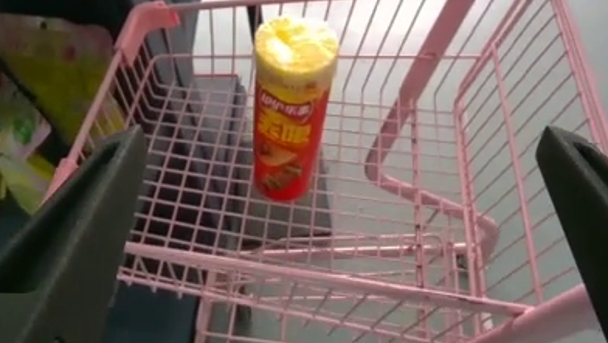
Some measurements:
(1) Pixel (129, 323) is how far from the camera?
Options: 79.1 cm | 124.5 cm
Solution: 79.1 cm
(2) Is pixel (81, 273) more than 10 cm from where the picture was taken?
Options: Yes | No
Solution: No
(3) What distance separates the red can at (290, 107) from the camera?
Options: 18.5 cm | 37.6 cm
Solution: 37.6 cm
(4) What's the range from the camera to pixel (565, 165)?
Options: 5.8 cm | 11.0 cm | 3.0 cm
Solution: 11.0 cm
(5) How far from the camera would you say pixel (89, 84) is?
Options: 80.0 cm | 53.3 cm | 35.6 cm | 23.7 cm
Solution: 53.3 cm
